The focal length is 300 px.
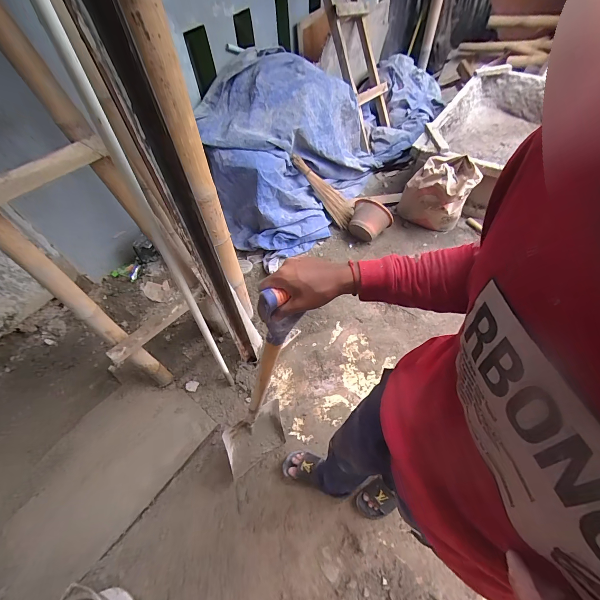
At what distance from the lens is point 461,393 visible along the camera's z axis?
287mm

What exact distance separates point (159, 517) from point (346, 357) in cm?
94.6

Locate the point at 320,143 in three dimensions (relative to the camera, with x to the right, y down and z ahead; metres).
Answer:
(0.107, -0.804, 1.551)

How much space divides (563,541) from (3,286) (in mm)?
1785

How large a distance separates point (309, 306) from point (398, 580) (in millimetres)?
1100

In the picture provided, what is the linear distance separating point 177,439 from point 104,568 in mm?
424

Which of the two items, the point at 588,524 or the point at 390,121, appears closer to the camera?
the point at 588,524

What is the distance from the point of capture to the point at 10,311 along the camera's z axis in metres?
1.330

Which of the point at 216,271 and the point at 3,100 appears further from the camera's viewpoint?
the point at 3,100

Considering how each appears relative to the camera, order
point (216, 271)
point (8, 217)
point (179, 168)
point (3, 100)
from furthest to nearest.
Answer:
point (8, 217)
point (3, 100)
point (216, 271)
point (179, 168)

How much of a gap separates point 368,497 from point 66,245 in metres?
1.663

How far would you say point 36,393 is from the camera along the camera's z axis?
4.358ft

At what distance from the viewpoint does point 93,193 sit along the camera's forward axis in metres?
1.293

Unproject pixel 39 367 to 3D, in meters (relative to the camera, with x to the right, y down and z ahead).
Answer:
(-1.196, 0.312, 1.390)

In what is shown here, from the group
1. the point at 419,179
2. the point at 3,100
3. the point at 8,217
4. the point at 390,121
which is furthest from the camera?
the point at 390,121

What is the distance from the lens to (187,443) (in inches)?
48.83

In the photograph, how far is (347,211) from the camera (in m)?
1.749

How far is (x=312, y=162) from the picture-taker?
1568 mm

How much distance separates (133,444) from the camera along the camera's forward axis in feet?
4.112

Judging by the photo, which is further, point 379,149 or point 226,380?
point 379,149

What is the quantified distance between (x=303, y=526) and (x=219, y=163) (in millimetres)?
1509

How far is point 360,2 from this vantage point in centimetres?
164.9

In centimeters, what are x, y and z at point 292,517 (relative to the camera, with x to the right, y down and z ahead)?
(-2.5, 76.8, 106.8)
